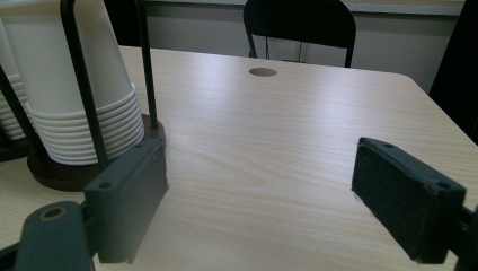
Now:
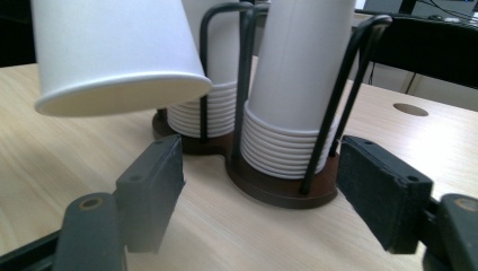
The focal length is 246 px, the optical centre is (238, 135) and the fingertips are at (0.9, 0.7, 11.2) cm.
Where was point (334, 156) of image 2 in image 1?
[157, 127]
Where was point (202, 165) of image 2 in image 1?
[5, 171]
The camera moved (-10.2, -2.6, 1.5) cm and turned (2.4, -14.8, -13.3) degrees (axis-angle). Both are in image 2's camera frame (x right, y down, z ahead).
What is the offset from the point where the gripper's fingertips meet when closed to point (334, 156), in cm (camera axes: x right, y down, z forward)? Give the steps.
Match in image 1: (157, 127)
Lens distortion: small
Corrected for the turn = (157, 127) rotated by (-2.4, 14.8, 13.3) degrees = (225, 127)
Disparity in x = 225 − 334 = -109 px
Pixels from centre = 225 − 238 = -13 px
Depth = (focal length × move right − pixels from centre × move ahead) ÷ disparity = (246 × (-10.2) − (-13) × 1.5) ÷ (-109) = (-2509.2 − (-19.5)) ÷ (-109) = -2489.7 ÷ (-109) = 22.8 cm
Right of the camera = (x − centre x) × depth ÷ focal length = (334 − 238) × 22.8 ÷ 246 = 8.9 cm
Down from the camera = (y − centre y) × depth ÷ focal length = (156 − 135) × 22.8 ÷ 246 = 1.9 cm
From the fingertips = (right, down, depth) − fingertips = (8.9, 1.9, 22.8) − (0.9, 0.7, 11.2) = (8.0, 1.2, 11.6) cm
Between the fingers? no
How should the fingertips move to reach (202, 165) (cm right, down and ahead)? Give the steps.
Match in image 1: (5, 171)
Lens distortion: small
Corrected for the turn = (5, 171) rotated by (-2.4, 14.8, 13.3) degrees = (100, 136)
Disparity in x = 100 − 202 = -102 px
Pixels from centre = 100 − 238 = -138 px
Depth = (focal length × move right − pixels from centre × move ahead) ÷ disparity = (246 × (-10.2) − (-138) × 1.5) ÷ (-102) = (-2509.2 − (-207)) ÷ (-102) = -2302.2 ÷ (-102) = 22.6 cm
Right of the camera = (x − centre x) × depth ÷ focal length = (202 − 238) × 22.6 ÷ 246 = -3.3 cm
Down from the camera = (y − centre y) × depth ÷ focal length = (165 − 135) × 22.6 ÷ 246 = 2.8 cm
From the fingertips = (right, down, depth) − fingertips = (-3.3, 2.8, 22.6) − (0.9, 0.7, 11.2) = (-4.2, 2.1, 11.4) cm
Between the fingers? no
